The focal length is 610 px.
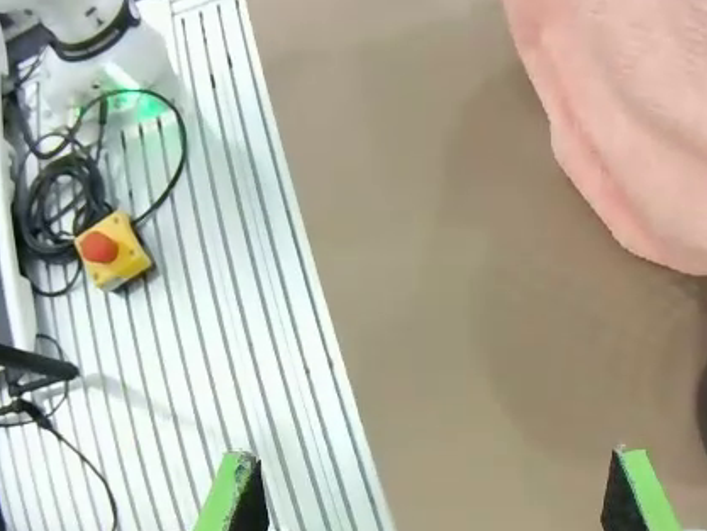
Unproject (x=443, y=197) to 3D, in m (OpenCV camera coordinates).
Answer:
(0.091, -0.070, 0.623)

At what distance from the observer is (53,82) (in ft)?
2.606

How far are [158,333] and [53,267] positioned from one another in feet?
0.671

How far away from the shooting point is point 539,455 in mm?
544

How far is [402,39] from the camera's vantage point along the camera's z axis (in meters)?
0.680

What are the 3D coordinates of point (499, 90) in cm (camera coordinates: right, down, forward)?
(15.8, -19.5, 64.8)

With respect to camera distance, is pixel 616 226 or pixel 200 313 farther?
pixel 200 313

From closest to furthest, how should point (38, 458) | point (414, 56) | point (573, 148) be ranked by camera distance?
point (573, 148), point (414, 56), point (38, 458)

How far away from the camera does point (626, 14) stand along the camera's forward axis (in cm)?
39.9

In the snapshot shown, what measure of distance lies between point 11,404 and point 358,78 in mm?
631

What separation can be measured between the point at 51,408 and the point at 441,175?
598 millimetres

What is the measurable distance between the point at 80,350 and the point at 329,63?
49.7cm

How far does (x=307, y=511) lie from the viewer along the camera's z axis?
68.6cm

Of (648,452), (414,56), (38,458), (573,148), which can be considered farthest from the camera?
(38,458)

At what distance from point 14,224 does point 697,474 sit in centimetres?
94.9

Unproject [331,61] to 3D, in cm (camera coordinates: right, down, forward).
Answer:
(-2.8, -23.4, 68.3)

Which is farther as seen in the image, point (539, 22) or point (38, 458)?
point (38, 458)

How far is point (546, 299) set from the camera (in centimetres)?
58.2

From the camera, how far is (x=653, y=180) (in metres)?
0.461

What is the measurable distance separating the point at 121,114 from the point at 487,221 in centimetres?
56.9

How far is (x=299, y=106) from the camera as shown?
672mm

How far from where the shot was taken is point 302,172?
2.130 ft

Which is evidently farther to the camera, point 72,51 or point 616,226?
point 72,51
